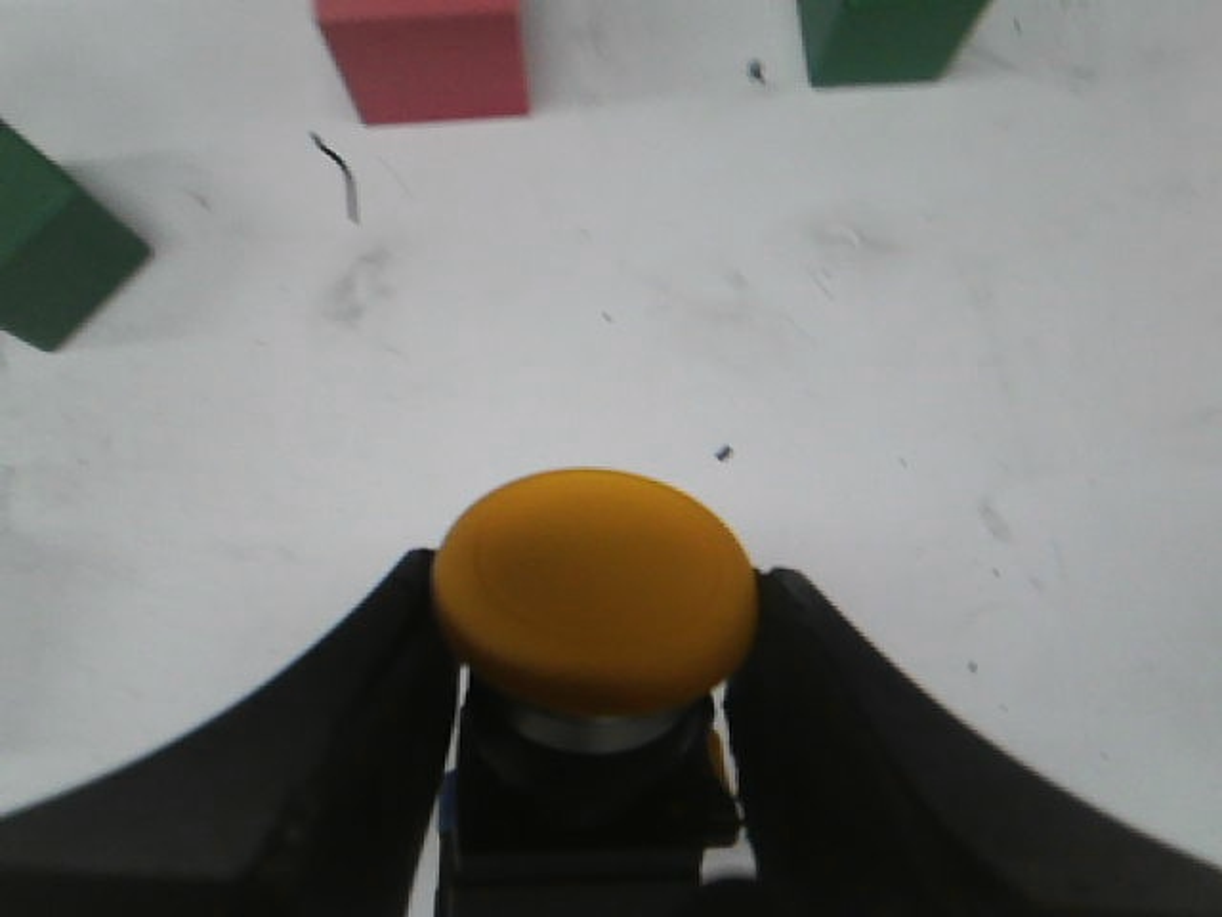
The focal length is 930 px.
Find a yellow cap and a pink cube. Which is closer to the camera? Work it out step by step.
Yellow cap: at (596, 593), depth ~ 10.3 cm
Pink cube: at (417, 58), depth ~ 29.5 cm
Compare the depths: 10.3 < 29.5
Closer: yellow cap
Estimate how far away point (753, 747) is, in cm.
10.9
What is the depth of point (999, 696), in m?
0.301
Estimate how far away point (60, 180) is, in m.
0.274
